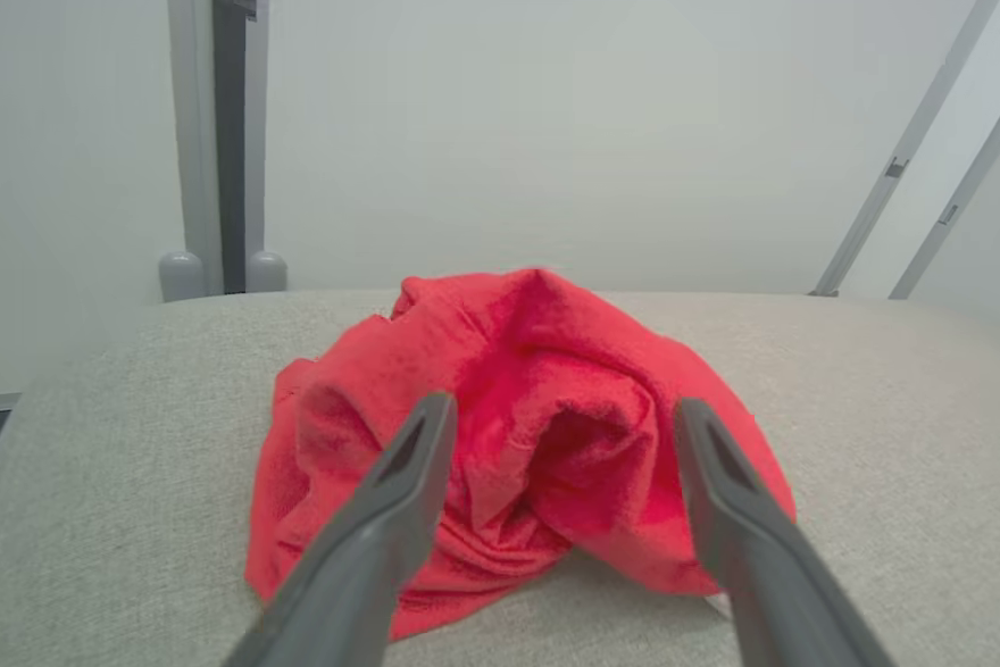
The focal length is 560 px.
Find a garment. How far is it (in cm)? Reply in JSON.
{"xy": [565, 380], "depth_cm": 16.6}
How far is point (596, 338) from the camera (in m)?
0.172
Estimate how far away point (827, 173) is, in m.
0.983
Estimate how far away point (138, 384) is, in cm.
25.7
